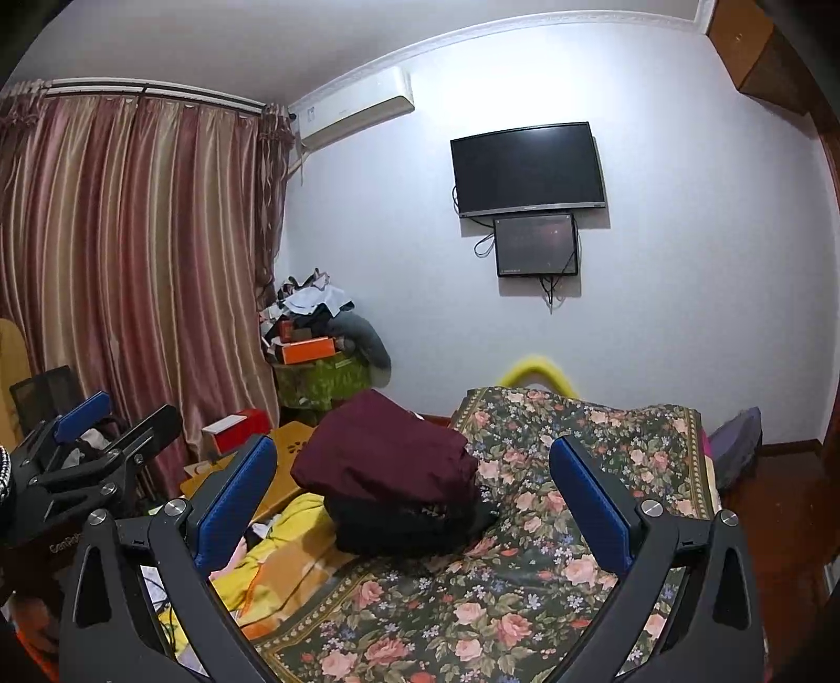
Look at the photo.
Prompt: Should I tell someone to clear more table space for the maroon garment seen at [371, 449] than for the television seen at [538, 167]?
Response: No.

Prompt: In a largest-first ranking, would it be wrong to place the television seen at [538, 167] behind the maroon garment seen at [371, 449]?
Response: Yes.

